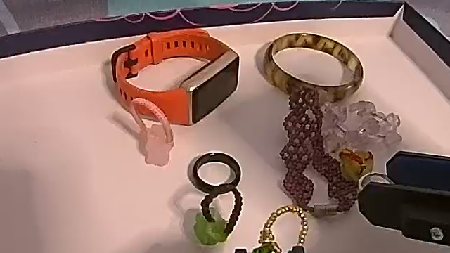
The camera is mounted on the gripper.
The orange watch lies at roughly 8in from the camera.
